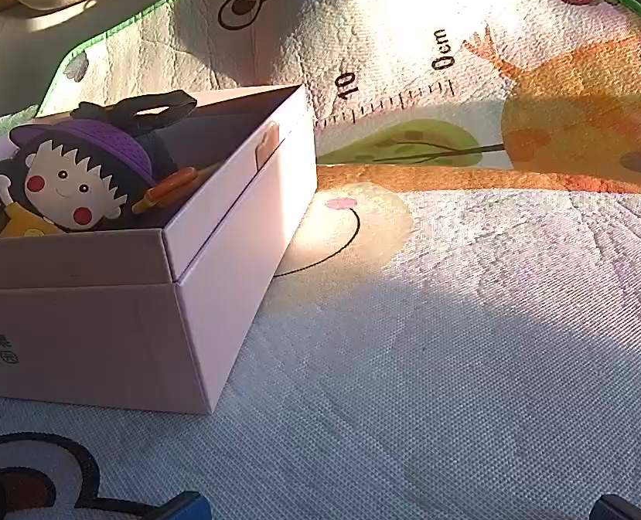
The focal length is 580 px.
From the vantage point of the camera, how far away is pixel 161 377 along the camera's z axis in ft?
0.585

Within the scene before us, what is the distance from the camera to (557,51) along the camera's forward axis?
1.603 ft

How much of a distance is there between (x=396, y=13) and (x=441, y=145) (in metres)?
0.166

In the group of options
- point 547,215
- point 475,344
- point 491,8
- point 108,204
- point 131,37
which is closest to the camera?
point 475,344

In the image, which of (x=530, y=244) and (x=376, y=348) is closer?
(x=376, y=348)

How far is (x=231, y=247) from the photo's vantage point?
0.640 feet

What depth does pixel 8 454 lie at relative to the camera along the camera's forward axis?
0.174 metres

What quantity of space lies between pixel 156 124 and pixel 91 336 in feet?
0.481

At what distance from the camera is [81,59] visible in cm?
78.1

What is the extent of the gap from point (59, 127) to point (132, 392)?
0.139 metres

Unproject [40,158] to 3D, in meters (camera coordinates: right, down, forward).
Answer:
(-0.128, -0.050, 0.240)

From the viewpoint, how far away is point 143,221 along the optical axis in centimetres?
23.9

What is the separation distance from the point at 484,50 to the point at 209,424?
46.5cm

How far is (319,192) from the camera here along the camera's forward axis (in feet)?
1.152

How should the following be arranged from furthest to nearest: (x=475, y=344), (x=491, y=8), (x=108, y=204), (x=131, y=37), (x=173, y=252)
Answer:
(x=131, y=37) → (x=491, y=8) → (x=108, y=204) → (x=475, y=344) → (x=173, y=252)

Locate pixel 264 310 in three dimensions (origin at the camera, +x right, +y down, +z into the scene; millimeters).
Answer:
(-23, 21, 240)

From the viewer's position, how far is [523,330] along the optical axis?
0.214 meters

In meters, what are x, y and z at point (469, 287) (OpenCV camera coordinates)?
(0.064, 0.011, 0.244)

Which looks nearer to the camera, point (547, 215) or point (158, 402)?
point (158, 402)

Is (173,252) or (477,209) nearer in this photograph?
(173,252)

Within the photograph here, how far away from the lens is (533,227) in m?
0.294

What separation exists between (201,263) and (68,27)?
4.031 feet
